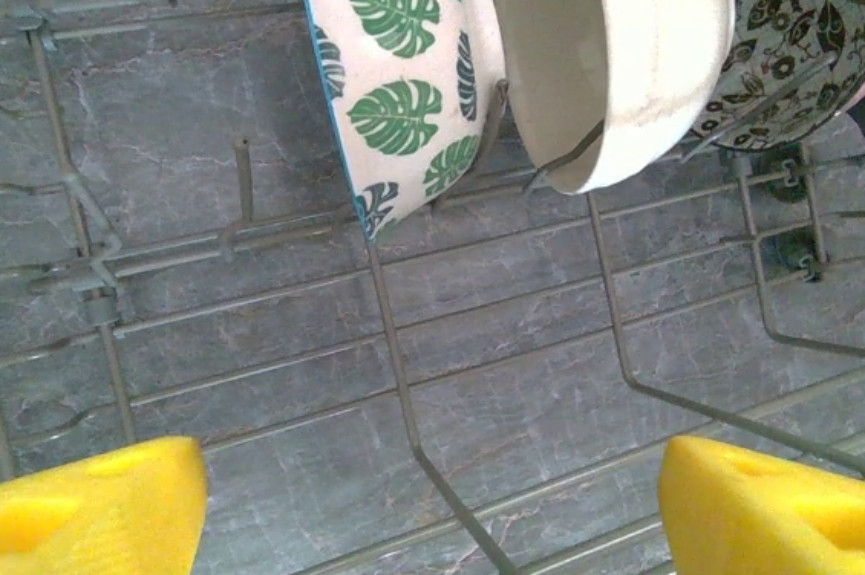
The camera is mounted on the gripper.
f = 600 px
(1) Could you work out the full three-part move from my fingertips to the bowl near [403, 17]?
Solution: 0.008 m to the left, 0.056 m up and 0.106 m forward to get there.
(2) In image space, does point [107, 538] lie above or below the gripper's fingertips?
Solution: Point [107, 538] appears below the gripper's fingertips in the image.
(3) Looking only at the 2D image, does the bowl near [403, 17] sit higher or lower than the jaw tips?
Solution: In the 2D image, the bowl near [403, 17] appears higher than the jaw tips.
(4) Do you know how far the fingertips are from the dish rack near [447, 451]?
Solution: The fingertips are 0.216 m from the dish rack.
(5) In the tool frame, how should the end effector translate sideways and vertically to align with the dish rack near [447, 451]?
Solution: To center the dish rack near [447, 451] on the tool axis, the gripper moves 0.007 m to the right and 0.152 m down.
